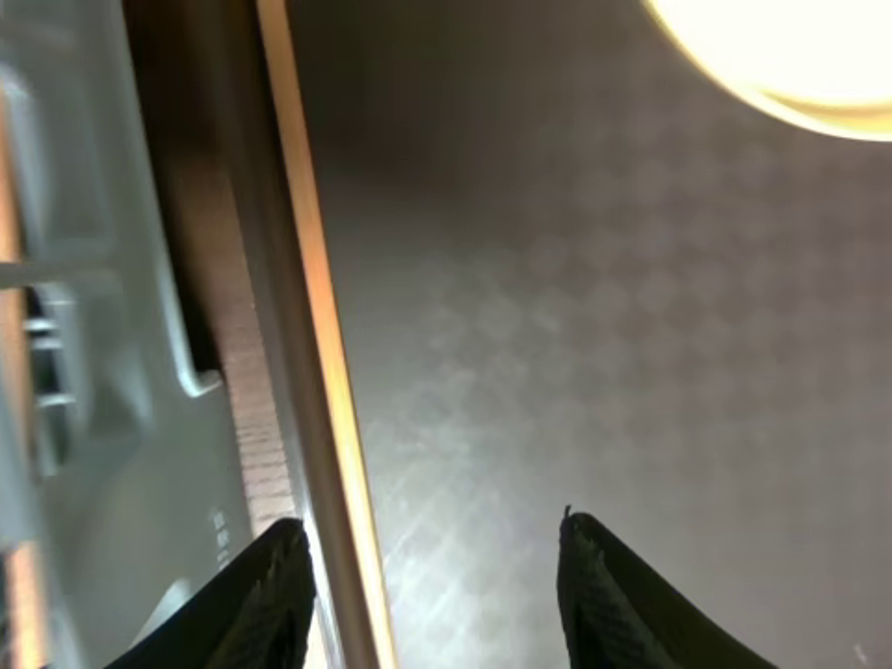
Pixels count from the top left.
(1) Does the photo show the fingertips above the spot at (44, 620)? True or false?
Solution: true
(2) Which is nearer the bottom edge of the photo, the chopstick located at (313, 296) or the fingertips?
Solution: the fingertips
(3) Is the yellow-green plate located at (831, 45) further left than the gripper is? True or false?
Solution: false
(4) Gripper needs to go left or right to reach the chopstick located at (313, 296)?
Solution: left
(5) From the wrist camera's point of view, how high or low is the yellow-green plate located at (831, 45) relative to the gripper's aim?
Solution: 2.8in up
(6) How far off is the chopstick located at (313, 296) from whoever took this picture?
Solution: 7.1in
